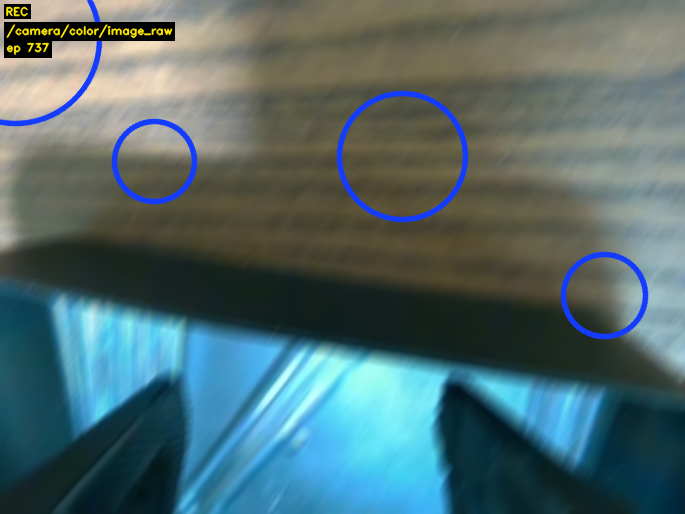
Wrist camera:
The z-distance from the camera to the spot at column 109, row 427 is 73 millimeters.
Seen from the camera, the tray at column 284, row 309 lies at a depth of 94 millimeters.
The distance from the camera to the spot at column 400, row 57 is 106 millimeters.
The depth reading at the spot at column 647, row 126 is 102 millimeters.
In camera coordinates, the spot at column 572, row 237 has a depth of 110 millimeters.
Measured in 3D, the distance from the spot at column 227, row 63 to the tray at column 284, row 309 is 63 millimeters.
